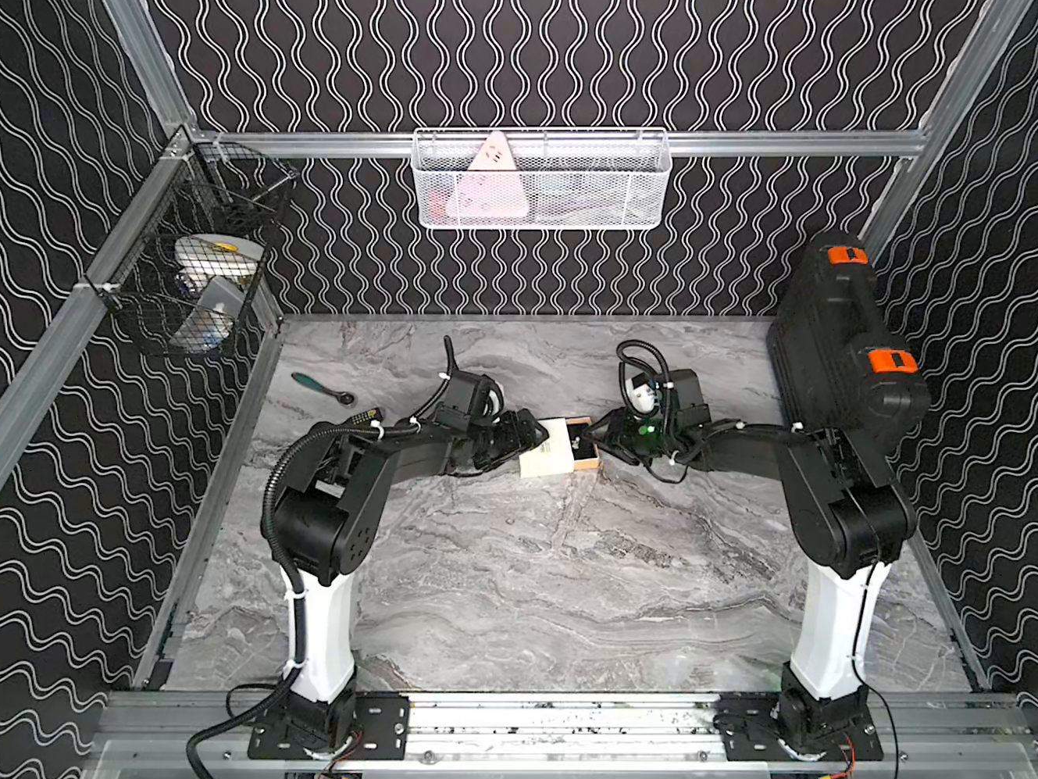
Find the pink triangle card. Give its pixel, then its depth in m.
(491, 187), 0.878 m
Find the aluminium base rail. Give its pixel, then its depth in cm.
(141, 731), 77.2 cm
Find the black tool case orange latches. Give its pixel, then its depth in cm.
(854, 382), 81.4 cm
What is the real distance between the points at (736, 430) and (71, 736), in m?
0.900
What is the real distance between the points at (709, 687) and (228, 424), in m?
0.933
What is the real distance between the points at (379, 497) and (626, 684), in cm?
47.9
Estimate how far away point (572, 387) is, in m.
1.122
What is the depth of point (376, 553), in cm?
91.6
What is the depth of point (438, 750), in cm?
75.3
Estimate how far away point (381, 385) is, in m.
1.123
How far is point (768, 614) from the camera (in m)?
0.857
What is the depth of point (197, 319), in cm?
83.2
